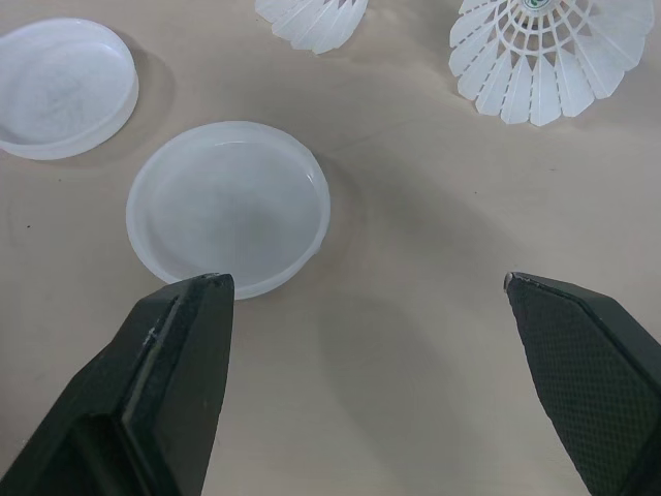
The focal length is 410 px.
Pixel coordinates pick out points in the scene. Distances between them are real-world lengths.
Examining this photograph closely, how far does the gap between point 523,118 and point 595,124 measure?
2.7cm

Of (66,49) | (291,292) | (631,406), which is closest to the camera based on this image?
(631,406)

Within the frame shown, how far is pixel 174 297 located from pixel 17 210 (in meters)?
0.119

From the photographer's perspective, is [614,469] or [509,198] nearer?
[614,469]

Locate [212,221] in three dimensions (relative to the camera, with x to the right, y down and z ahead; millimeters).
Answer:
(-41, -9, 138)

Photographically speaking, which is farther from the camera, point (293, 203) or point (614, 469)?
point (293, 203)

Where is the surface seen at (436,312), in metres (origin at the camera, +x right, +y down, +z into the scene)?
(0.033, 0.020, 0.125)

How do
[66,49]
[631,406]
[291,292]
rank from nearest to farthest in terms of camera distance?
[631,406] → [291,292] → [66,49]

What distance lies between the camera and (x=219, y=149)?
0.479 feet

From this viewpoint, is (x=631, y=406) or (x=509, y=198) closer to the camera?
(x=631, y=406)

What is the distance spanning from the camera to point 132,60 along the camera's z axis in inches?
6.76

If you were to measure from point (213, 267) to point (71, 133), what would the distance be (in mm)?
87

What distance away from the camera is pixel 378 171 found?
0.493ft

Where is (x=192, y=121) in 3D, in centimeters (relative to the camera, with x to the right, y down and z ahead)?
(-5.5, -5.1, 16.0)

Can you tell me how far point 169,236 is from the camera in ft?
0.435

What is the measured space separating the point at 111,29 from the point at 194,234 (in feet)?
0.379

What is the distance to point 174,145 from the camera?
147 millimetres

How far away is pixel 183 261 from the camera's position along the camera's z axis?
129 millimetres

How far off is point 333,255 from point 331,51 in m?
0.096

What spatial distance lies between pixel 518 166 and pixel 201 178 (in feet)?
0.384

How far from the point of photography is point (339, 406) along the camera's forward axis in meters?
0.111

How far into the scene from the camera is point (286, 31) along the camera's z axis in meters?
0.177

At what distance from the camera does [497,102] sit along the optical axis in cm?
16.1
